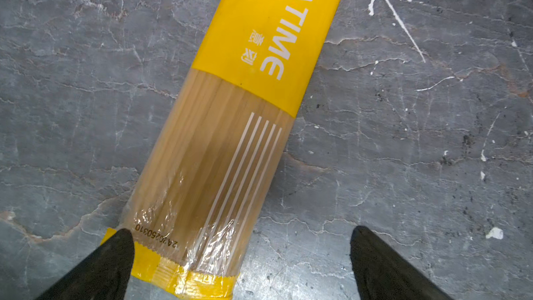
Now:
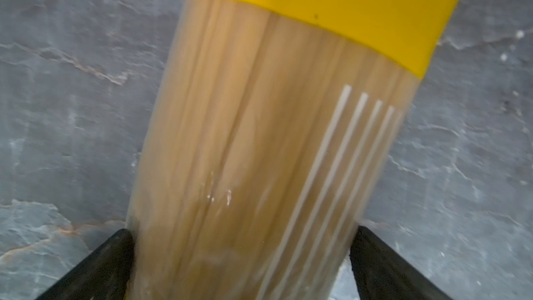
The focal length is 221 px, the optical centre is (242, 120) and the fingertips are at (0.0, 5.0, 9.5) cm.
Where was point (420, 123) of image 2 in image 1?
[336, 109]
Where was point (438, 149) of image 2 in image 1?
[349, 122]
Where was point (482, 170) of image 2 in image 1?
[376, 133]
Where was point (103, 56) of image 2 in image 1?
[169, 85]
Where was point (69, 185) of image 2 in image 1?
[145, 156]
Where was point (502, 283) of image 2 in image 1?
[408, 205]
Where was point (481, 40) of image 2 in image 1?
[358, 66]
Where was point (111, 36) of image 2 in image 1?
[173, 76]
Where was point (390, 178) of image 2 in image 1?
[325, 140]
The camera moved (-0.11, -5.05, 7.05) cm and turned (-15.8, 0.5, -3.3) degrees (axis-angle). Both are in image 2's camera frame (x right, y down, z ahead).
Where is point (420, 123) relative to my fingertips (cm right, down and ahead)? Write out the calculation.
Match in image 1: (336, 109)
Lens distortion: small
With the camera's turn undone = (336, 109) rotated by (15.8, -0.5, 3.3) degrees = (341, 51)
Parallax in x = 341 − 420 = -79 px
Pixels from centre = 341 − 242 = 99 px
Depth = (focal length × move right − pixels from centre × move ahead) / parallax = (221 × (-0.11) − 99 × 7.05) / (-79) = (-24.31 − 697.95) / (-79) = -722.26 / (-79) = 9.1 cm
Right of the camera = (x − centre x) × depth / focal length = (420 − 242) × 9.1 / 221 = 7.3 cm
Down from the camera = (y − centre y) × depth / focal length = (123 − 120) × 9.1 / 221 = 0.1 cm
From the fingertips = (right, down, depth) − fingertips = (7.3, 0.1, 9.1) − (0.0, 5.0, 9.5) = (7.3, -4.9, -0.4) cm
Would the fingertips close on that exact spot? no
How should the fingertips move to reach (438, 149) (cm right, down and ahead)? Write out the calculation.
Match in image 1: (349, 122)
Lens distortion: small
With the camera's turn undone = (349, 122) rotated by (15.8, -0.5, 3.3) degrees = (352, 66)
Parallax in x = 352 − 438 = -86 px
Pixels from centre = 352 − 242 = 110 px
Depth = (focal length × move right − pixels from centre × move ahead) / parallax = (221 × (-0.11) − 110 × 7.05) / (-86) = (-24.31 − 775.5) / (-86) = -799.81 / (-86) = 9.3 cm
Right of the camera = (x − centre x) × depth / focal length = (438 − 242) × 9.3 / 221 = 8.2 cm
Down from the camera = (y − centre y) × depth / focal length = (149 − 120) × 9.3 / 221 = 1.2 cm
From the fingertips = (right, down, depth) − fingertips = (8.2, 1.2, 9.3) − (0.0, 5.0, 9.5) = (8.2, -3.8, -0.2) cm
Would the fingertips close on that exact spot? no
